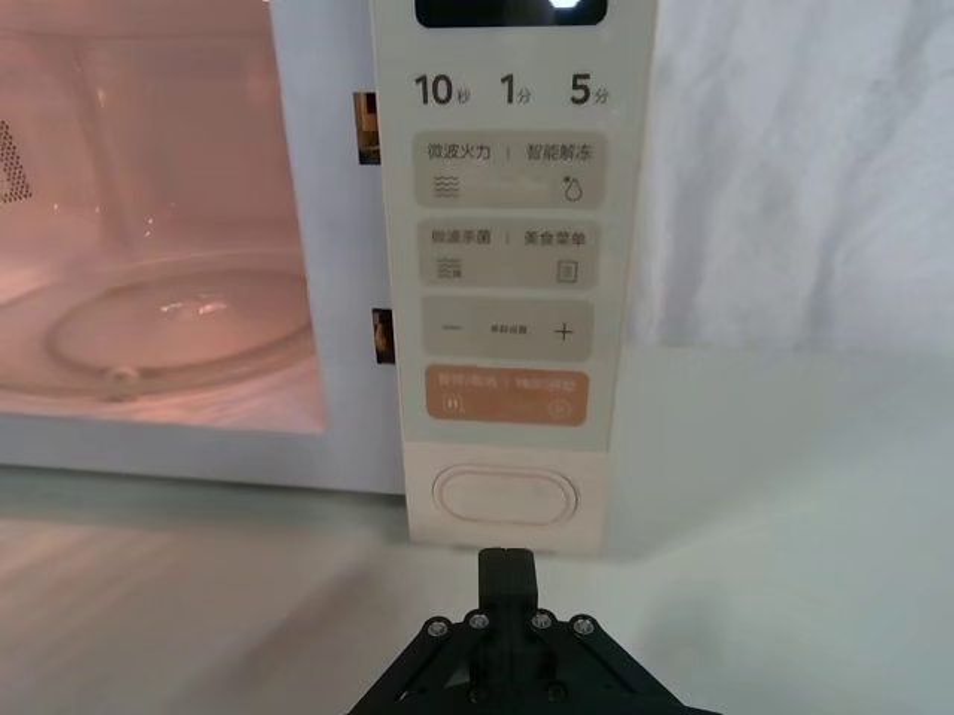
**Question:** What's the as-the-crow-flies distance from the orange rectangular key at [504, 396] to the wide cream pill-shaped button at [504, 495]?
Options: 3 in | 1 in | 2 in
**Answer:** 2 in

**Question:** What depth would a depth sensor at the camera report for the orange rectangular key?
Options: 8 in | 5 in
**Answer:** 8 in

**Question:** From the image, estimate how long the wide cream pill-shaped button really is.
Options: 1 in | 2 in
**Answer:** 2 in

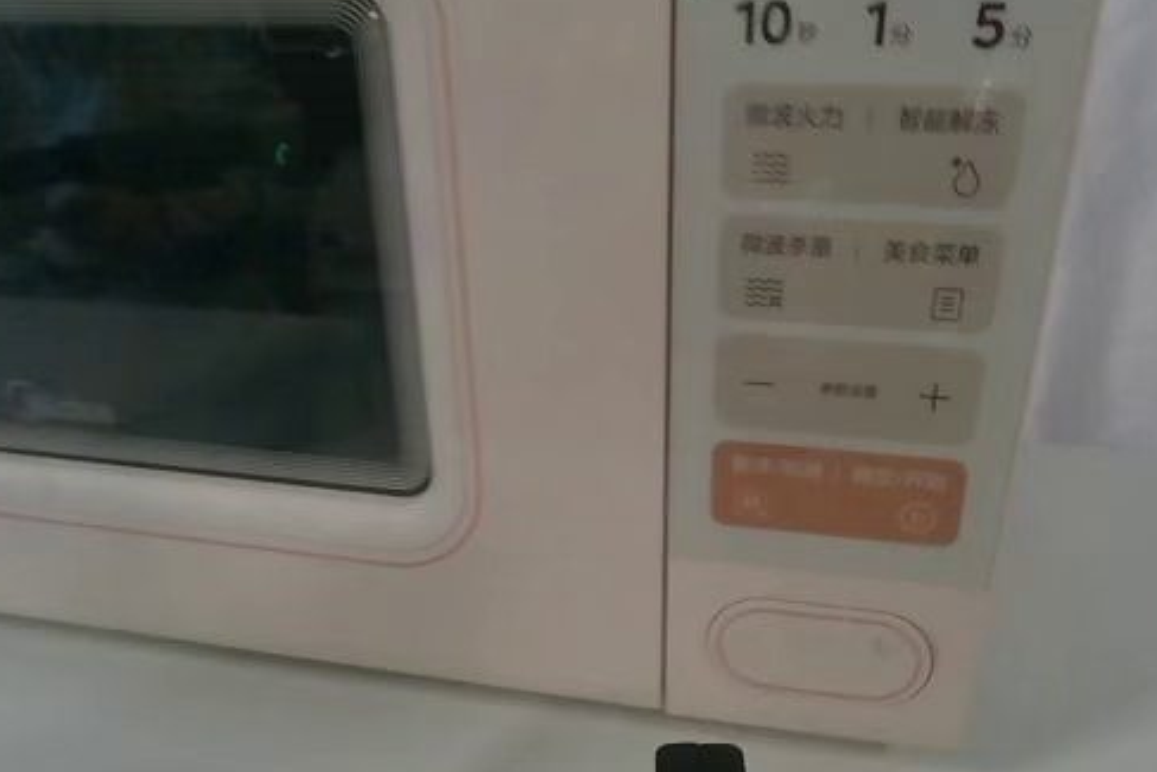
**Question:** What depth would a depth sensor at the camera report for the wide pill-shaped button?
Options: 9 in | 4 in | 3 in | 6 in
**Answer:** 9 in

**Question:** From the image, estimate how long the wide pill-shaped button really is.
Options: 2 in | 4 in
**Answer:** 2 in

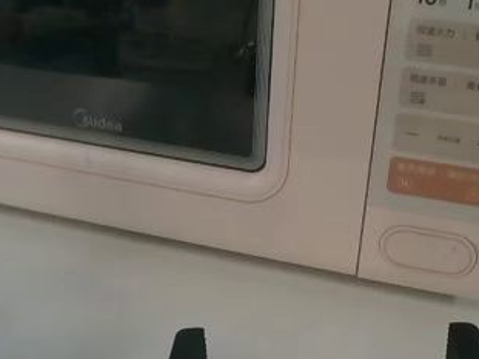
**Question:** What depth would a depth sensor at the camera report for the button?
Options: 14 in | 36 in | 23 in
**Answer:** 14 in

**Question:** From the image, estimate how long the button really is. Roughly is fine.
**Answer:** 2 in.

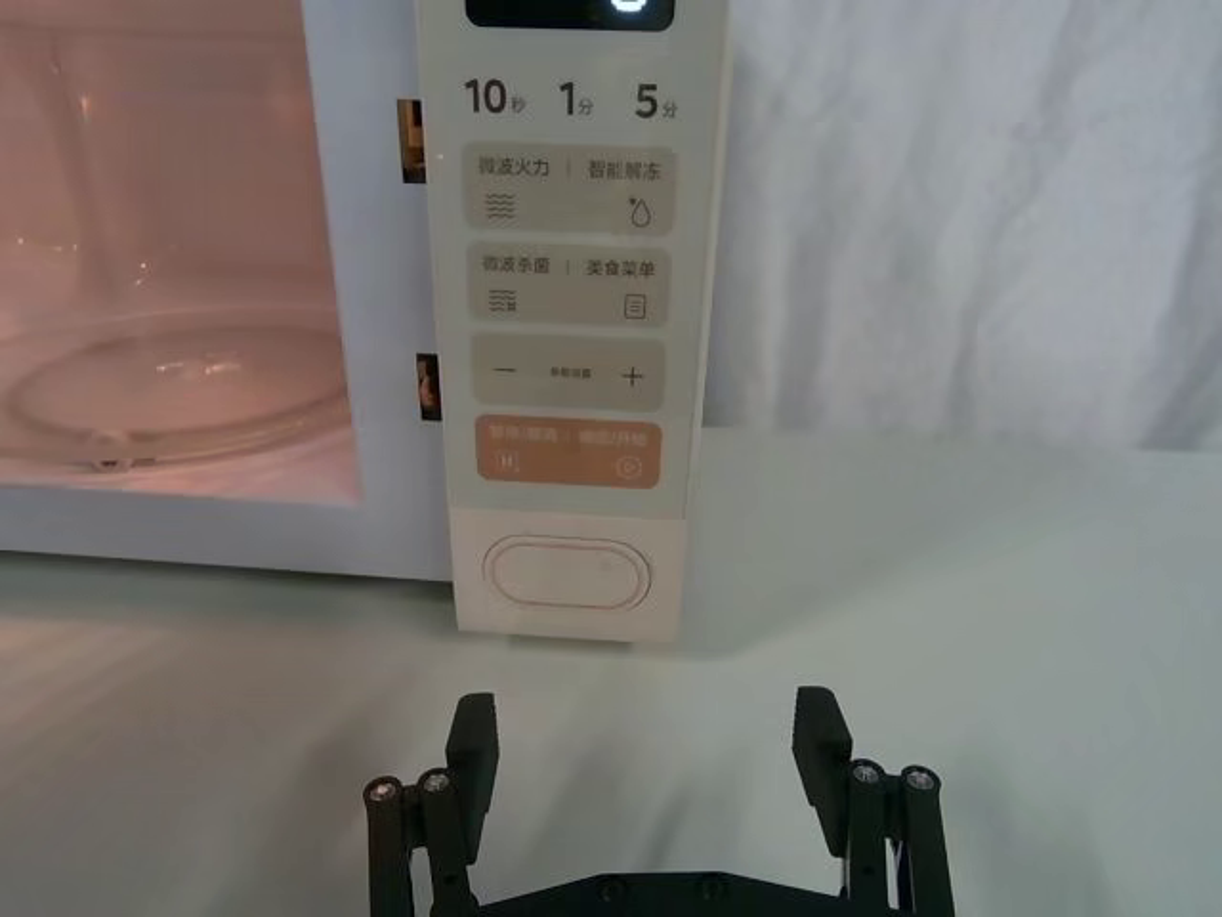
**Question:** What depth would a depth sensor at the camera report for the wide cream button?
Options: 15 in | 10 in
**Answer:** 10 in

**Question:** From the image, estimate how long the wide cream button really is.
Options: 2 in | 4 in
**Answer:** 2 in

